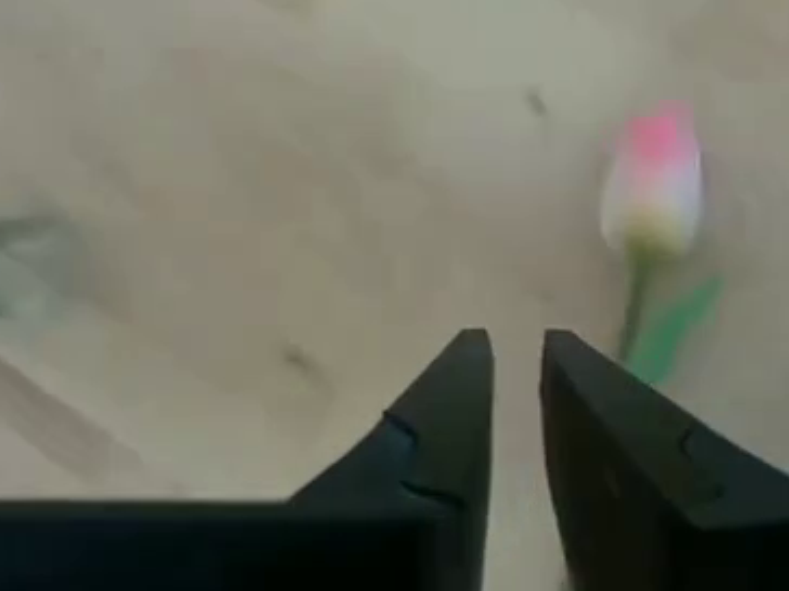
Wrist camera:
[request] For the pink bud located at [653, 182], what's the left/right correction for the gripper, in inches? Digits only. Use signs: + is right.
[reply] +2.2
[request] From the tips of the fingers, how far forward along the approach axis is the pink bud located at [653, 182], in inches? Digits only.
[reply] 4.9
